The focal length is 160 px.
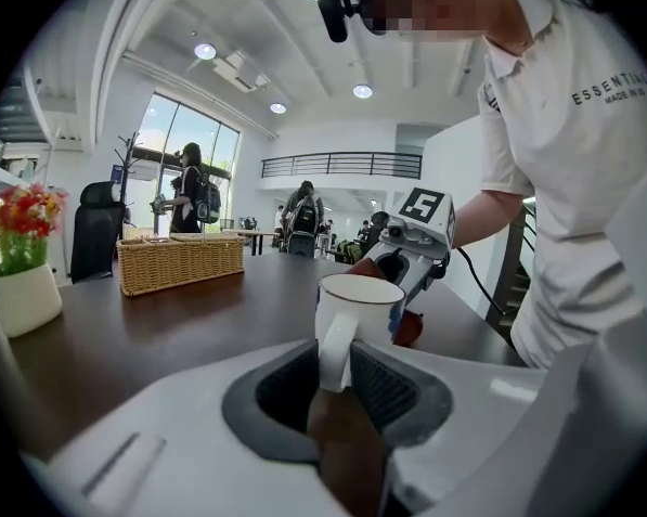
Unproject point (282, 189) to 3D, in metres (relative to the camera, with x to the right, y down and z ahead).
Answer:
(-1.646, -2.742, 6.141)

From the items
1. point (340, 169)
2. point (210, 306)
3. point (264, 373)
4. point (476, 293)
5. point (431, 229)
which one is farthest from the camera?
point (340, 169)

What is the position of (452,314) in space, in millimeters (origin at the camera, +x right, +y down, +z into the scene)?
(280, 124, 288)

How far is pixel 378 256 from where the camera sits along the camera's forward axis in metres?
0.23

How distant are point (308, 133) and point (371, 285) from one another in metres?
6.96

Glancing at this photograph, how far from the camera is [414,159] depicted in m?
4.07

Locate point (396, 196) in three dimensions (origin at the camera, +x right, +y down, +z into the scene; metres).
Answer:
(2.188, -1.889, 4.524)

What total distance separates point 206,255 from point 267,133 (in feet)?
24.92

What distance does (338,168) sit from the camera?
510.5cm

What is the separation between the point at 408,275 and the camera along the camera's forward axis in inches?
7.52

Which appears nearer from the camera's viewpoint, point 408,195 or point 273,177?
point 408,195

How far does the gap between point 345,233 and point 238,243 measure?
18.970 ft

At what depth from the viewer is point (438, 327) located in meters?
0.24

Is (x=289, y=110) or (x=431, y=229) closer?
(x=431, y=229)

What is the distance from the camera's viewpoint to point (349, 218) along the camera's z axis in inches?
234.69

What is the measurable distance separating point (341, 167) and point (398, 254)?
573.9 centimetres

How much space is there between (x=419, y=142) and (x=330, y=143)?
2964mm

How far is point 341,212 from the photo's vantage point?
6.10 metres

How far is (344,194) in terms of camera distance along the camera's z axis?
549.7 centimetres

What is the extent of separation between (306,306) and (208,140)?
668.0cm

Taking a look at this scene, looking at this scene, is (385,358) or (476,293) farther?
(476,293)

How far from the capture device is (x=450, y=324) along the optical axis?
248mm

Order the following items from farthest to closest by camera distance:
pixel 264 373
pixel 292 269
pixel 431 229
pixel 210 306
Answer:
1. pixel 292 269
2. pixel 210 306
3. pixel 431 229
4. pixel 264 373
